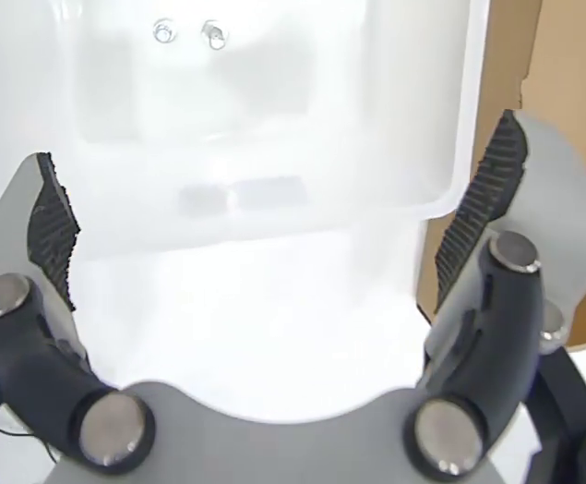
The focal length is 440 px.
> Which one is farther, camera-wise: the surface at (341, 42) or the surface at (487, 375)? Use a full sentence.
Of the pair the surface at (341, 42) and the surface at (487, 375), the one farther out is the surface at (341, 42).
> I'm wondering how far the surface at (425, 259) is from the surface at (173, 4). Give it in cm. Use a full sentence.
In the real scene, the surface at (173, 4) and the surface at (425, 259) are separated by 24.9cm, point to point.
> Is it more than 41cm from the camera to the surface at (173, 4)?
no
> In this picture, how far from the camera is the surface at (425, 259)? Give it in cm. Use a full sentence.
The image puts the surface at (425, 259) at a depth of 34.4cm.
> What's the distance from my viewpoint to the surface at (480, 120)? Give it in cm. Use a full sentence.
The estimated depth of the surface at (480, 120) from the camera is 25.7cm.
